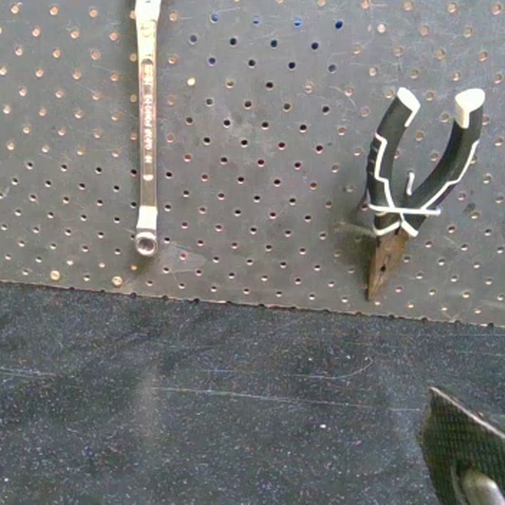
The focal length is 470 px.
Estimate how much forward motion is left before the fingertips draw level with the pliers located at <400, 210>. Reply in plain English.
The axial distance from the jaws to the pliers located at <400, 210> is 8.5 inches.

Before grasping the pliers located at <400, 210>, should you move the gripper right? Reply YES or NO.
YES

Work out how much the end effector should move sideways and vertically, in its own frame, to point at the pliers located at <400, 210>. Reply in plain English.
To line the gripper up with the pliers located at <400, 210> in its own frame, it should move 4.9 inches right and 1.5 inches down.

